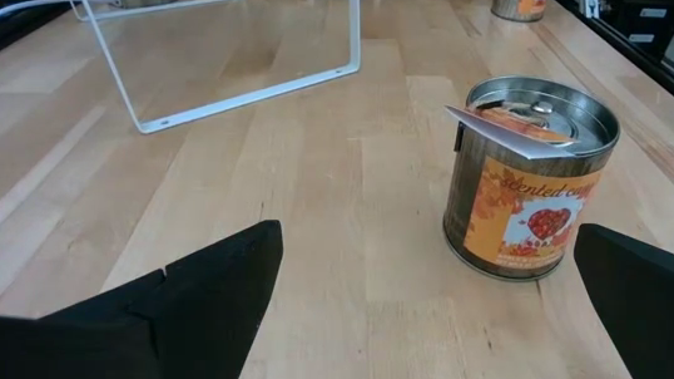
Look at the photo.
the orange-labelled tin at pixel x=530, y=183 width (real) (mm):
70
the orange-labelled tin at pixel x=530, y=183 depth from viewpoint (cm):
18.6
